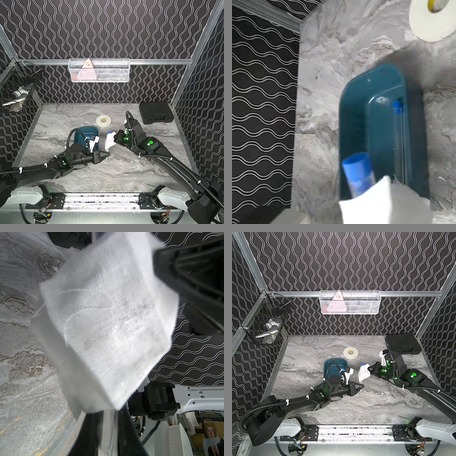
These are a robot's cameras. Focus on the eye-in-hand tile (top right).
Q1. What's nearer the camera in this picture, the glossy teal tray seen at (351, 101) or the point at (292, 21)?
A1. glossy teal tray seen at (351, 101)

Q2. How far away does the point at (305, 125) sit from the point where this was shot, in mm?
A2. 674

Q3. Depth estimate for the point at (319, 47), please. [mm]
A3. 672

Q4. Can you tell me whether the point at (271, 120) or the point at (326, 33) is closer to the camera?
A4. point at (326, 33)

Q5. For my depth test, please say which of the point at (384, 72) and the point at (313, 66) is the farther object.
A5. point at (313, 66)

